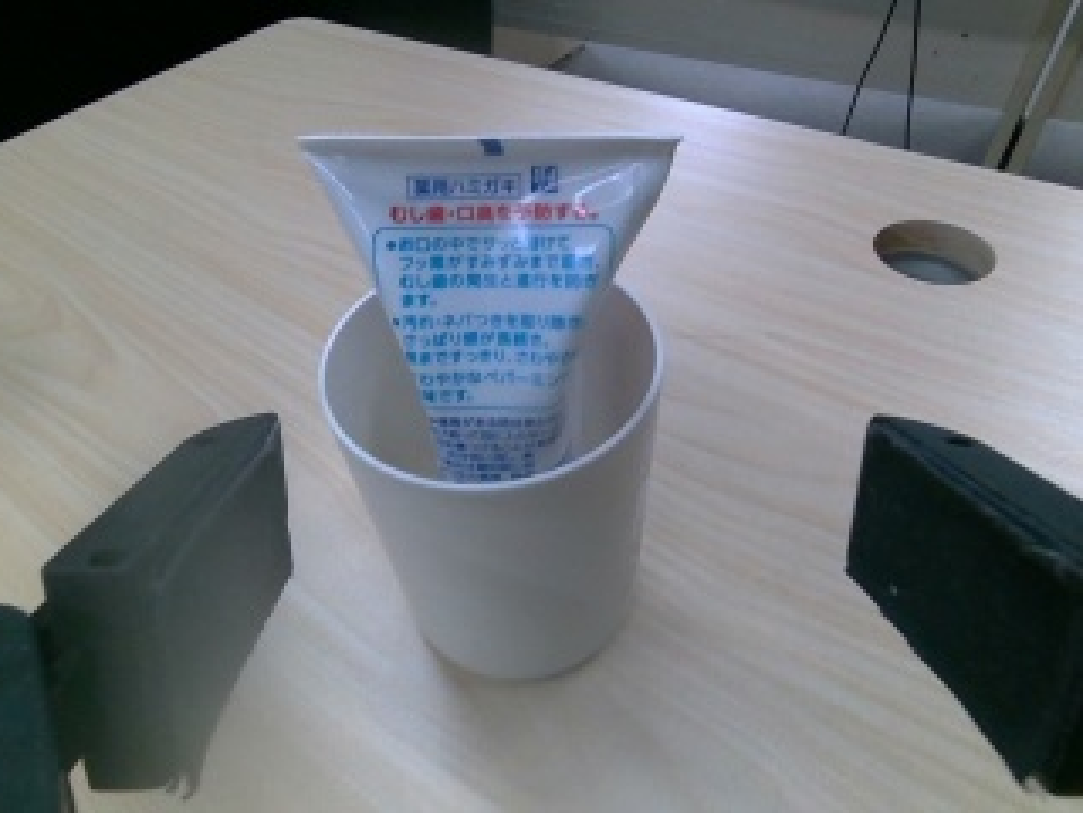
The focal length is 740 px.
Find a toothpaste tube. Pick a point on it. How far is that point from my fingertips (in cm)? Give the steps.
Where the fingertips would meet: pixel (561, 448), depth ≈ 11.2 cm
Toothpaste tube: pixel (495, 296), depth ≈ 12.7 cm
Forward = object depth − fingertip depth = 12.7 − 11.2 = 1.5 cm
Right of the fingertips ≈ -1.0 cm
Down from the fingertips ≈ -2.5 cm
Straight-line distance = √(forward² + right² + down²) = √(1.5² + (-1.0)² + (-2.5)²) = 3.1 cm
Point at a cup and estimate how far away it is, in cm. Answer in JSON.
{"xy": [499, 509], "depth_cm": 14.0}
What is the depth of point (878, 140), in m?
1.359
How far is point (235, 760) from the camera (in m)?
0.201
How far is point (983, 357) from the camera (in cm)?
27.9
